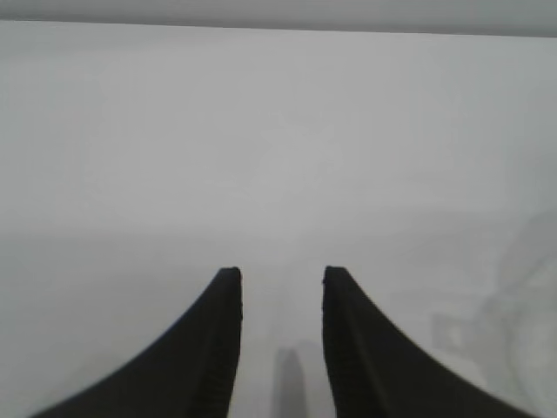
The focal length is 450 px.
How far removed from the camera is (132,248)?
0.209 metres

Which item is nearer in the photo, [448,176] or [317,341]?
[317,341]

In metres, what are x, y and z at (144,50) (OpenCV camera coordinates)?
(-0.102, -0.107, 0.331)

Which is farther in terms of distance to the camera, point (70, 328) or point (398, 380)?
point (70, 328)

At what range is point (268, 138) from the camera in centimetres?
27.4

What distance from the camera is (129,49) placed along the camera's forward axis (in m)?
0.331

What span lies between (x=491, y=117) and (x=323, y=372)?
21.8 cm

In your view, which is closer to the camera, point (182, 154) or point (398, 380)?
point (398, 380)

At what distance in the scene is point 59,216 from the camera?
21.8 centimetres

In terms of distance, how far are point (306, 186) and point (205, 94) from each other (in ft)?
0.343

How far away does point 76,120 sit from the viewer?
27.0 centimetres

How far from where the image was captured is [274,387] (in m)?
0.170

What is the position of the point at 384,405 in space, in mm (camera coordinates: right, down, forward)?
(14, 29, 64)

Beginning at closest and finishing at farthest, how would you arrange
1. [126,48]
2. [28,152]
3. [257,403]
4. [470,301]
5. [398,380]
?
[398,380]
[257,403]
[470,301]
[28,152]
[126,48]

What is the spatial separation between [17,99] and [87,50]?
2.66 inches

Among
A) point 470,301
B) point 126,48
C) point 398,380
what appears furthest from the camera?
point 126,48

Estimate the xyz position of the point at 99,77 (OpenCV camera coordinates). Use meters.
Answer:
(-0.123, -0.080, 0.303)

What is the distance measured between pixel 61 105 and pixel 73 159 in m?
0.053

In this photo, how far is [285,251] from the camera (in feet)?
0.705

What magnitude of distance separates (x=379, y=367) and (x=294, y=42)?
0.320 m

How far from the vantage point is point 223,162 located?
0.837ft

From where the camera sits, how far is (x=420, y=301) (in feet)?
0.661

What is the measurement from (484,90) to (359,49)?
9.9 centimetres
